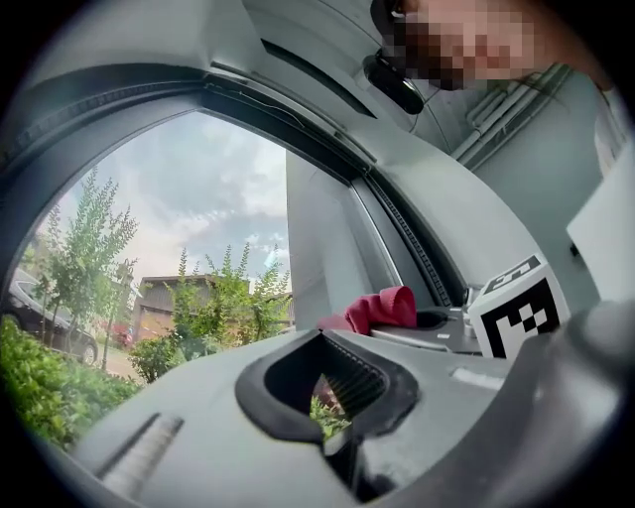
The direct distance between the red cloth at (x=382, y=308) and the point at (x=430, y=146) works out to 63.1 centimetres.
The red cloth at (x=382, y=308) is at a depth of 16.3 centimetres.
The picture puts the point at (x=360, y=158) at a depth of 54.0 centimetres.
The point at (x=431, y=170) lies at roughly 40.6 centimetres from the camera.
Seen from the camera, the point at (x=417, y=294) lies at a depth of 32.4 centimetres.
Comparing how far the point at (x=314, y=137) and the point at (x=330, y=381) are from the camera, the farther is the point at (x=314, y=137).
